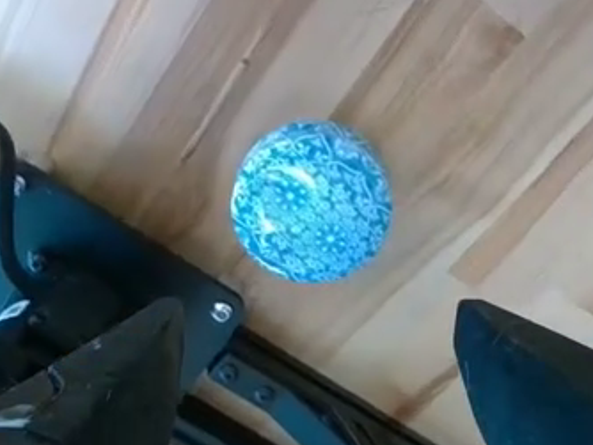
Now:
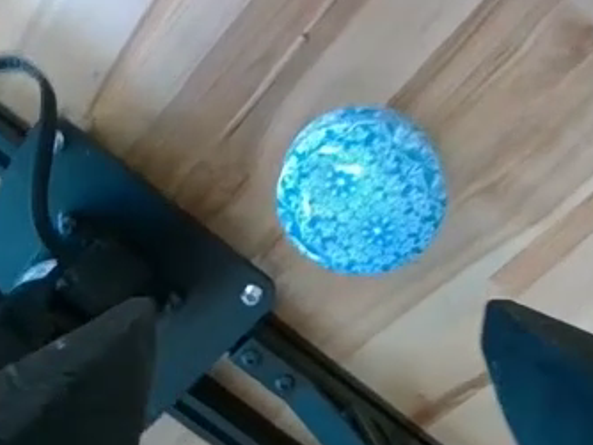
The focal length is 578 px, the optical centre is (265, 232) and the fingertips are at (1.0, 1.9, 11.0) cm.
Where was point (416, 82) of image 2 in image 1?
[354, 94]
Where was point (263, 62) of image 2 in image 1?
[208, 90]
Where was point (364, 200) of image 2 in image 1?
[313, 211]
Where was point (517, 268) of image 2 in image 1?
[473, 260]
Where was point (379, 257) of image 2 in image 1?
[335, 264]
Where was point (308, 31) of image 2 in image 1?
[246, 57]
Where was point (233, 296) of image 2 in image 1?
[204, 315]
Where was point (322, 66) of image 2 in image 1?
[264, 88]
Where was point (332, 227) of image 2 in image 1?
[287, 240]
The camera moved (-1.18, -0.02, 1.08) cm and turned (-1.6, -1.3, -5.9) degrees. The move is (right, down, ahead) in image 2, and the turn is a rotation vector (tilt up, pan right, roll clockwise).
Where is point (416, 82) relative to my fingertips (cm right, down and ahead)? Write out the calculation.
Same point in image 1: (354, 94)
Lens distortion: small
Without the rotation = (354, 94) rotated by (1.6, 1.3, 5.9) degrees = (383, 87)
Shift in x = 383 − 416 = -33 px
Pixels from centre = 383 − 265 = 118 px
Depth = (focal length × move right − pixels from centre × move ahead) ÷ shift = (578 × (-1.18) − 118 × 1.08) ÷ (-33) = (-682.04 − 127.44) ÷ (-33) = -809.48 ÷ (-33) = 24.5 cm
Right of the camera = (x − centre x) × depth ÷ focal length = (416 − 265) × 24.5 ÷ 578 = 6.4 cm
Down from the camera = (y − centre y) × depth ÷ focal length = (82 − 232) × 24.5 ÷ 578 = -6.4 cm
Offset = (right, down, depth) − fingertips = (6.4, -6.4, 24.5) − (1.0, 1.9, 11.0) = (5.4, -8.3, 13.5) cm
Is that point where the fingertips would close? no
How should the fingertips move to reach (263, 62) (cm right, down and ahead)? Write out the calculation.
Same point in image 1: (208, 90)
Lens distortion: small
Without the rotation = (208, 90) rotated by (1.6, 1.3, 5.9) degrees = (237, 69)
Shift in x = 237 − 263 = -26 px
Pixels from centre = 237 − 265 = -28 px
Depth = (focal length × move right − pixels from centre × move ahead) ÷ shift = (578 × (-1.18) − (-28) × 1.08) ÷ (-26) = (-682.04 − (-30.24)) ÷ (-26) = -651.8 ÷ (-26) = 25.1 cm
Right of the camera = (x − centre x) × depth ÷ focal length = (263 − 265) × 25.1 ÷ 578 = -0.1 cm
Down from the camera = (y − centre y) × depth ÷ focal length = (62 − 232) × 25.1 ÷ 578 = -7.4 cm
Offset = (right, down, depth) − fingertips = (-0.1, -7.4, 25.1) − (1.0, 1.9, 11.0) = (-1.1, -9.3, 14.1) cm
Is that point where the fingertips would close? no
